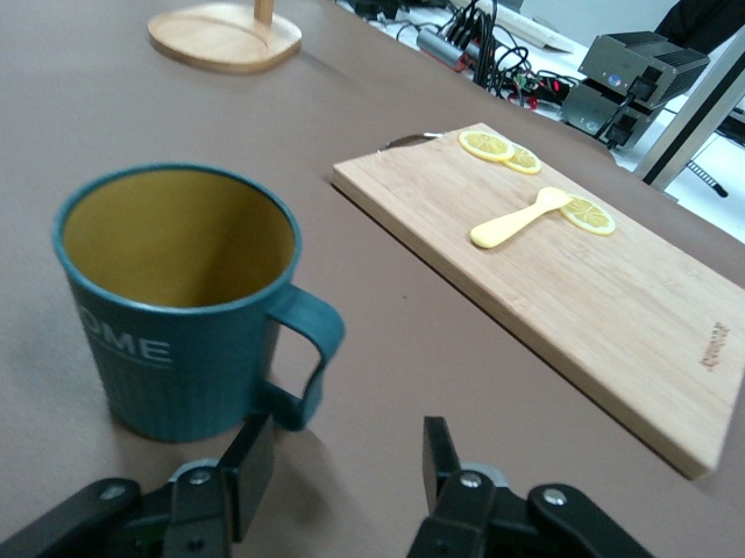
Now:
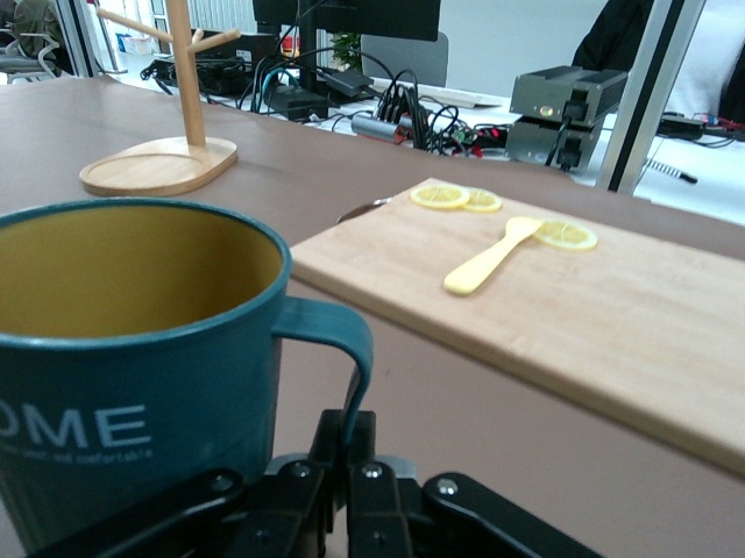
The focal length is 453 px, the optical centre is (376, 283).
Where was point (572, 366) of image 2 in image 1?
[555, 333]
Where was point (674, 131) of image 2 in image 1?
[732, 131]
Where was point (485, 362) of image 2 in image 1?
[486, 310]
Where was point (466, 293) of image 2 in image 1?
[486, 247]
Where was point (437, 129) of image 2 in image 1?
[501, 67]
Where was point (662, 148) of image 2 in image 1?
[711, 148]
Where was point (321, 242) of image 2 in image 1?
[370, 164]
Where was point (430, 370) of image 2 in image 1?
[439, 304]
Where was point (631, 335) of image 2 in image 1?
[612, 321]
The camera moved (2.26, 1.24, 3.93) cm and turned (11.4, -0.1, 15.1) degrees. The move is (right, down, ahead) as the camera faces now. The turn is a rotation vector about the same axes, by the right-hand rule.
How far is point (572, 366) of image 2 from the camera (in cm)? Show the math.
Match in image 1: (555, 333)
Lens distortion: small
With the camera's turn undone = (555, 333) rotated by (-11.4, 0.1, -15.1) degrees = (581, 375)
Parallax in x = 581 - 572 = 9 px, too small to triangulate
Estimated depth ≈ 25.1 cm
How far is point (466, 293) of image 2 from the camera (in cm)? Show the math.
Match in image 1: (486, 247)
Lens distortion: small
With the camera's turn undone = (486, 247) rotated by (-11.4, 0.1, -15.1) degrees = (485, 309)
Parallax in x = 485 - 466 = 19 px
Pixels from centre = 485 - 376 = 109 px
Depth = (focal length × move right - pixels from centre × move ahead) / parallax = (453 × 2.26 - 109 × 3.93) / 19 = (1023.78 - 428.37) / 19 = 595.41 / 19 = 31.3 cm
